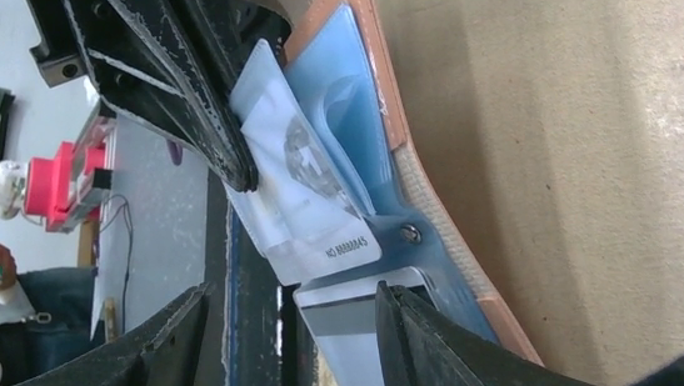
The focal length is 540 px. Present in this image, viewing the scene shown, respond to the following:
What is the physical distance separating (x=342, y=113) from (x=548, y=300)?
0.280 ft

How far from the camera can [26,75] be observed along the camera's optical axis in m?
2.477

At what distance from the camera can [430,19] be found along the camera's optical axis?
0.228 meters

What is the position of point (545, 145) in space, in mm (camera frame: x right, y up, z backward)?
(64, 15, -175)

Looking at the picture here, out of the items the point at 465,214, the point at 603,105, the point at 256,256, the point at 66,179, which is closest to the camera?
the point at 603,105

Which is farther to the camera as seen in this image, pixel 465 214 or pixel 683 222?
pixel 465 214

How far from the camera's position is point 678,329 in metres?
0.139

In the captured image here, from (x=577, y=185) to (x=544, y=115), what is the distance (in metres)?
0.026

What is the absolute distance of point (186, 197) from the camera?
1.499 feet

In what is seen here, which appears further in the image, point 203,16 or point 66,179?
point 66,179

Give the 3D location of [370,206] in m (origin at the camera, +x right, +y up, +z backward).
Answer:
(0.007, -0.004, -0.144)

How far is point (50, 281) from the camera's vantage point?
1064 millimetres

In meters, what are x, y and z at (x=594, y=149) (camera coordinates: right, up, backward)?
(0.073, 0.013, -0.162)

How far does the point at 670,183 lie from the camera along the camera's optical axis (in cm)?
14.4

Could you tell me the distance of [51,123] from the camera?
248.3 cm

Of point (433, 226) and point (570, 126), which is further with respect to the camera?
point (570, 126)

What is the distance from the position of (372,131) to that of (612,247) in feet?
0.243

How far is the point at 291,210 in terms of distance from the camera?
0.548ft

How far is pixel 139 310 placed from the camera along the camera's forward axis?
1.809 ft

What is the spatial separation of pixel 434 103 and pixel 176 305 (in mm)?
139

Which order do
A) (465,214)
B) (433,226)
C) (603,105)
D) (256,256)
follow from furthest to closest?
(256,256)
(465,214)
(603,105)
(433,226)

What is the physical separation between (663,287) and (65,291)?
3.689 feet

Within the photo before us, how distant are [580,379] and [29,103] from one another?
281.1cm
